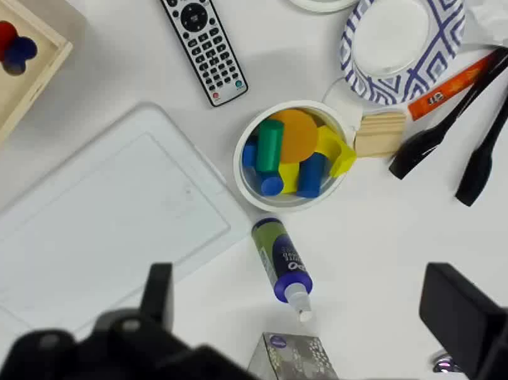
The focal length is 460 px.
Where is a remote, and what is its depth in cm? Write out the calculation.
Position in the image: (226, 77)
Edge pixels: (187, 54), (226, 35)
Size in pixels = sqrt((226 - 187)**2 + (54 - 35)**2) = 43 px
Actual size ~ 5.0 cm
Depth = focal length * actual size / size in pixels = 460 * 5.0 / 43 = 53.5 cm
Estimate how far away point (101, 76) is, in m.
0.552
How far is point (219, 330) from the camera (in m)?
0.777
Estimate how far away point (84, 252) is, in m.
0.536
